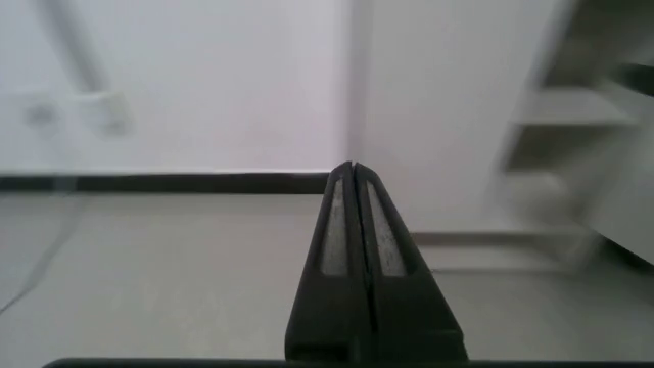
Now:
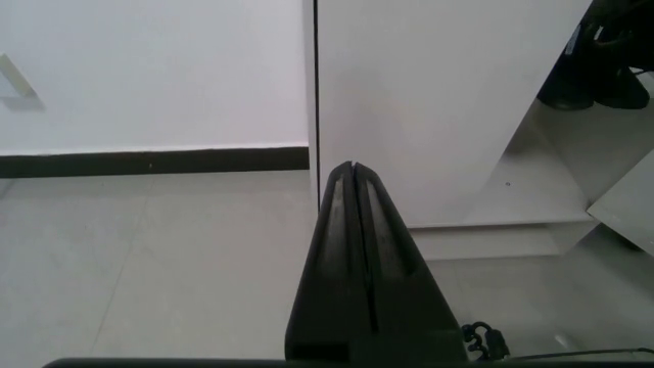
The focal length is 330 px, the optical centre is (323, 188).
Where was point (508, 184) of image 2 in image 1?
[506, 198]
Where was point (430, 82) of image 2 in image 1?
[437, 102]
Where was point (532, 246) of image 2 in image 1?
[533, 258]
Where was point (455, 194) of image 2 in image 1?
[460, 198]
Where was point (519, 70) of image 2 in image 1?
[501, 94]
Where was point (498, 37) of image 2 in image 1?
[483, 70]
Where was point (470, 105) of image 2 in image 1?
[467, 120]
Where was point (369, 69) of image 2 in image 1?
[394, 91]
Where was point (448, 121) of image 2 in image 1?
[451, 132]
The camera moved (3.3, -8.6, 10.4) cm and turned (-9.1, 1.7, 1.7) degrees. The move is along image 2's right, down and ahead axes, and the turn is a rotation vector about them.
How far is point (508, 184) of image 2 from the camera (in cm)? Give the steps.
Match in image 1: (506, 198)
Lens distortion: small
Without the rotation = (506, 198) rotated by (9.1, -1.7, -1.7) degrees = (494, 140)
Shift in y = 140 - 184 = -44 px
Pixels from centre = 140 - 188 = -48 px
Depth = (focal length * move down - pixels from centre * move ahead) / shift = (330 * (-8.6) - (-48) * 10.4) / (-44) = (-2838 - (-499.2)) / (-44) = -2338.8 / (-44) = 53.2 cm
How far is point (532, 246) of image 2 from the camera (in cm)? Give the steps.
Match in image 1: (533, 258)
Lens distortion: small
Without the rotation = (533, 258) rotated by (9.1, -1.7, -1.7) degrees = (517, 198)
Shift in y = 198 - 246 = -48 px
Pixels from centre = 198 - 188 = 10 px
Depth = (focal length * move down - pixels from centre * move ahead) / shift = (330 * (-8.6) - 10 * 10.4) / (-48) = (-2838 - 104) / (-48) = -2942 / (-48) = 61.3 cm
